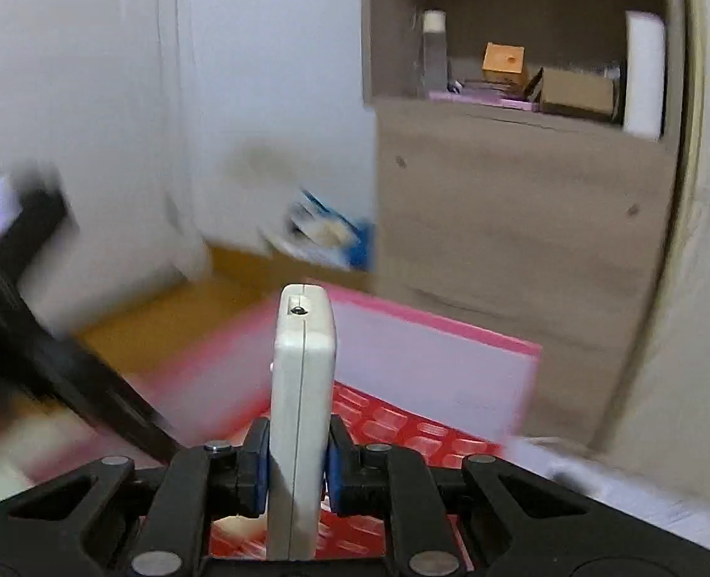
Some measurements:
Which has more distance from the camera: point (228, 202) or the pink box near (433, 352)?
Point (228, 202) is the farther one.

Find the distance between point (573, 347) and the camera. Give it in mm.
Its depth is about 628 mm.

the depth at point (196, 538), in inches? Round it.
Maybe 2 in.

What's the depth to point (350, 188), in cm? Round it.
The camera is 119 cm from point (350, 188).

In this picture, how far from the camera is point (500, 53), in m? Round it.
0.68 m.

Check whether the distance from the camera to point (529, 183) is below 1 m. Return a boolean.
true

